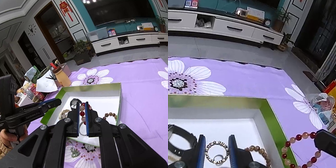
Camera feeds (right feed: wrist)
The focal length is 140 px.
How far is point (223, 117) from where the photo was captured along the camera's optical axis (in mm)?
300

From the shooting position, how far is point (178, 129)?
0.222 meters

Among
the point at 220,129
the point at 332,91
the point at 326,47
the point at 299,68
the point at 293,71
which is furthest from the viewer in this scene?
the point at 326,47

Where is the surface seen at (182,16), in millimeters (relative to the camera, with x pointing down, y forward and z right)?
(-853, 1395, -773)

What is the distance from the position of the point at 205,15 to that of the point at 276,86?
5.228 feet

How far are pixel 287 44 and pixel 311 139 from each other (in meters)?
2.700

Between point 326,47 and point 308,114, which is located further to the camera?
point 326,47

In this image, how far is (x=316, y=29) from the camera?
109.84 inches

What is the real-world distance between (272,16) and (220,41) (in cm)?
110.7

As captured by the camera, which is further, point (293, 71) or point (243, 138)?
point (293, 71)

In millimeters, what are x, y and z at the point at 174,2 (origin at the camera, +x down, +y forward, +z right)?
(-1020, 1274, -824)

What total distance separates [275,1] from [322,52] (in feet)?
4.608

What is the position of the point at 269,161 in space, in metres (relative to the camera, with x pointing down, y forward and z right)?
(0.160, 0.260, 0.045)

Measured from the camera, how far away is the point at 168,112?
0.229 m

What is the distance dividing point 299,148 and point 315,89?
181.0cm

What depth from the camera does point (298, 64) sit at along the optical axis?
2.520 metres

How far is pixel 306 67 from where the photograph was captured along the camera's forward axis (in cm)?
256.3

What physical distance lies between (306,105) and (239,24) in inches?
63.81

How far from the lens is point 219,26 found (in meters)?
1.712

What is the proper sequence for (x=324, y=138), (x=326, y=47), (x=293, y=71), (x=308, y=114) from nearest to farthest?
(x=324, y=138) → (x=308, y=114) → (x=293, y=71) → (x=326, y=47)

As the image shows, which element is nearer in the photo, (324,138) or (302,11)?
(324,138)

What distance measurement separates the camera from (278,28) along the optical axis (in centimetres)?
235.0

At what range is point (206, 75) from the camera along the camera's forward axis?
1.344 ft
